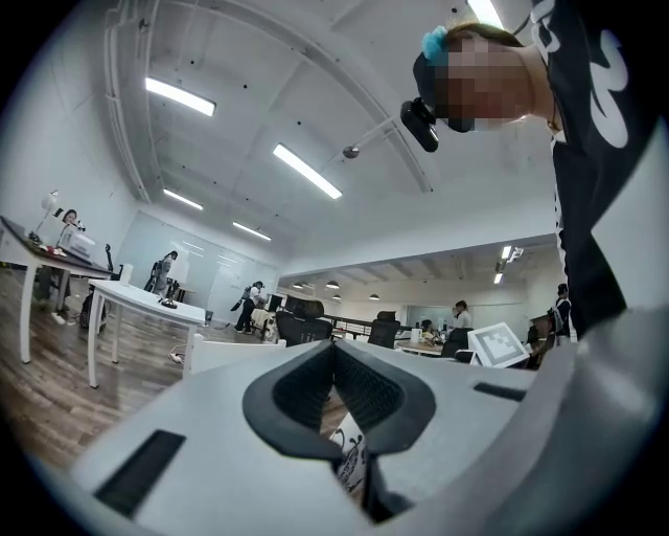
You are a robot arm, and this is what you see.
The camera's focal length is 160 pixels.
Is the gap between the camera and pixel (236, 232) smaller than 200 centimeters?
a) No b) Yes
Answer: a
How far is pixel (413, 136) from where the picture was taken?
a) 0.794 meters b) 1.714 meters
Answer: b
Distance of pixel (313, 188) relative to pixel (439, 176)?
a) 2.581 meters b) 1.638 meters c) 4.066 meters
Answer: a
